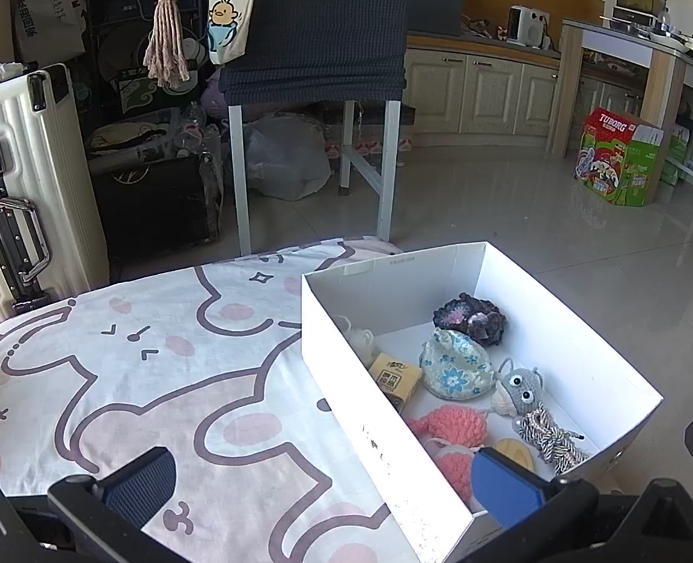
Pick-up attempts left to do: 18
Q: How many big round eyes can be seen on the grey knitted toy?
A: The grey knitted toy has two big round eyes.
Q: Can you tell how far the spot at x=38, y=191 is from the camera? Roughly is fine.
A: ~54 cm.
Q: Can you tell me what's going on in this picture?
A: A gripper is positioned over a cartoon-print sheet where an open white box holds soft handmade-looking items, with a suitcase and kitchen cabinets in the background.
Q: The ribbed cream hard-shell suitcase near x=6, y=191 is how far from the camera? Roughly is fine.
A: ~52 cm.
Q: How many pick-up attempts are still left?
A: There are 18 pick-up attempts left.
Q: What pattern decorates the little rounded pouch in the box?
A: Blue flowers
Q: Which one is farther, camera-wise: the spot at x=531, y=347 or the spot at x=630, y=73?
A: The spot at x=630, y=73.
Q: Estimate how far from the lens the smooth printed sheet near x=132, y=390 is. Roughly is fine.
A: ~48 cm.
